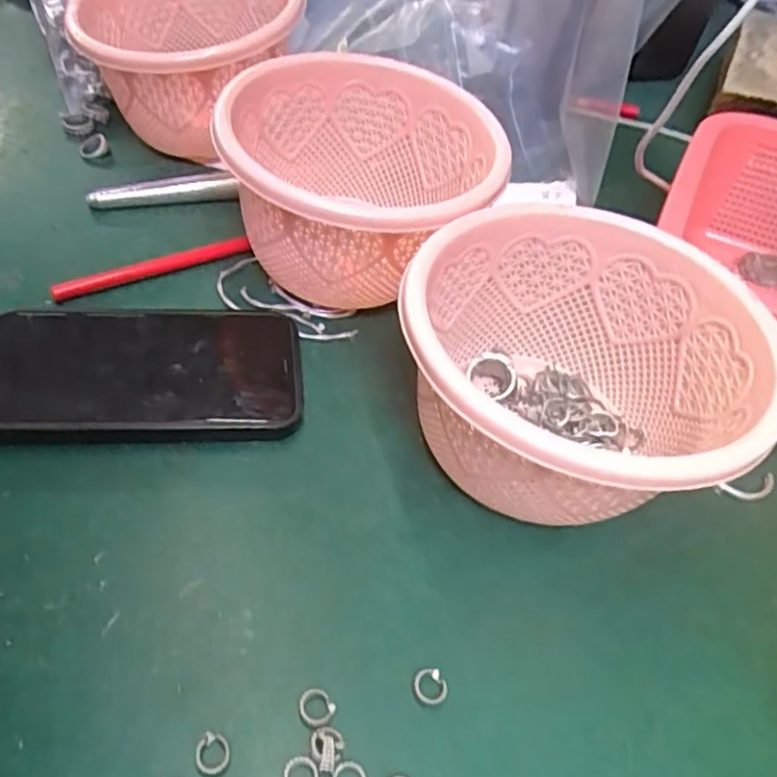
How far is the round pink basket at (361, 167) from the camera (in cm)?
35.7
